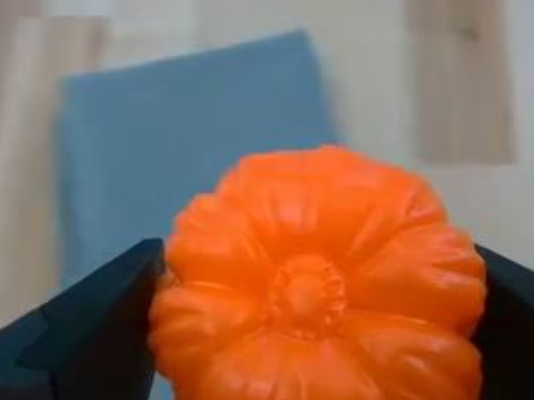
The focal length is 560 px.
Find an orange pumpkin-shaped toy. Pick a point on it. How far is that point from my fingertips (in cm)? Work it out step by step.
Where the fingertips would meet: at (296, 261), depth ~ 11.0 cm
Orange pumpkin-shaped toy: at (312, 300), depth ~ 7.4 cm
Ahead = object depth - fingertip depth = 7.4 - 11.0 = -3.6 cm
Right of the fingertips ~ -0.1 cm
Down from the fingertips ~ -0.1 cm
Straight-line distance = sqrt(ahead**2 + right**2 + down**2) = sqrt((-3.6)**2 + (-0.1)**2 + (-0.1)**2) = 3.6 cm
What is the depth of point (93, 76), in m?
0.214
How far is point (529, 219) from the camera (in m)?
0.209
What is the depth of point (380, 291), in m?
0.074
